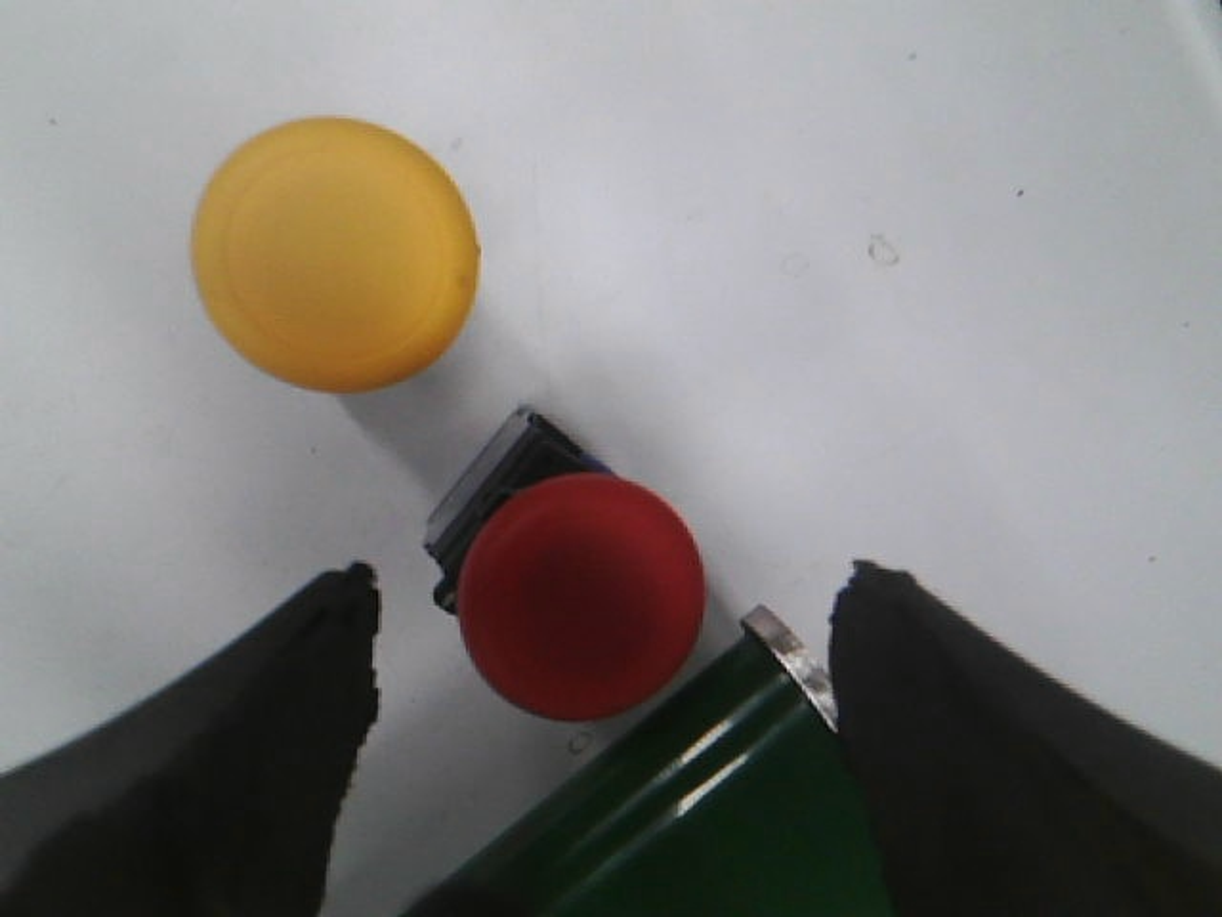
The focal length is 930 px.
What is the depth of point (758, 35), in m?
0.221
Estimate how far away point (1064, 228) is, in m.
0.244
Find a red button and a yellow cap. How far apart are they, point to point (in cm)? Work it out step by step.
Red button: pixel (583, 574), depth ≈ 14.2 cm
Yellow cap: pixel (333, 247), depth ≈ 12.9 cm
Difference across the image ≈ 5.8 cm
Depth difference = 14.2 − 12.9 = 1.3 cm
Total distance = √(difference across the image² + depth difference²) = √(5.8² + 1.3²) = 5.9 cm
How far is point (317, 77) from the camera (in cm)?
19.8
